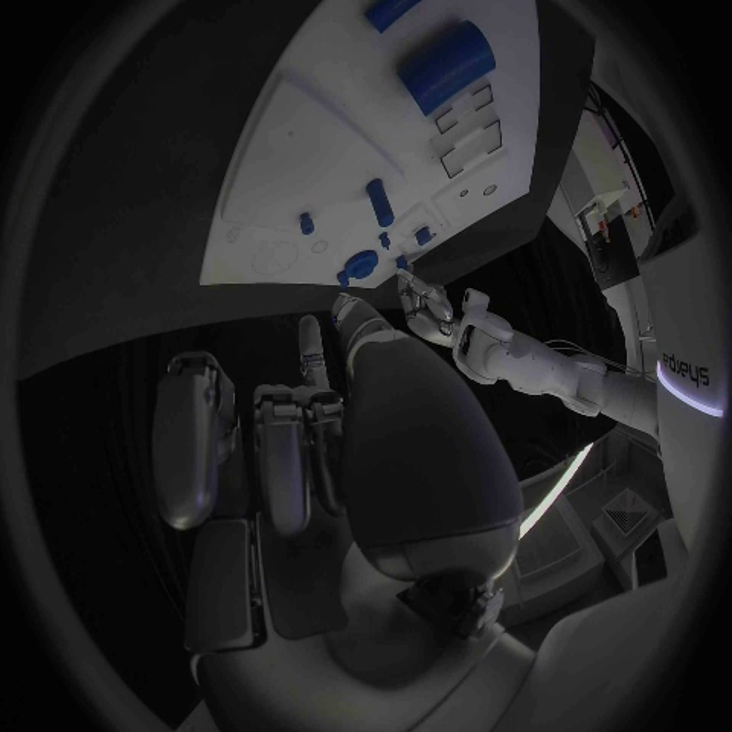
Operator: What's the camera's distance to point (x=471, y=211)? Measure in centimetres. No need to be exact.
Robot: 28 centimetres.
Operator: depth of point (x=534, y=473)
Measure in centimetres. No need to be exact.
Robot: 104 centimetres.
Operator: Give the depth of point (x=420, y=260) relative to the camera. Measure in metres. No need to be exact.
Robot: 0.44 metres.
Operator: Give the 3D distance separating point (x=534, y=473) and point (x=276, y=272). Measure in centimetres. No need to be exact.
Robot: 169 centimetres.
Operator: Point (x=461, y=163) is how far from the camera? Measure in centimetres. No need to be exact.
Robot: 16 centimetres.
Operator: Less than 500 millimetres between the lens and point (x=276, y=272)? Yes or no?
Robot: Yes.
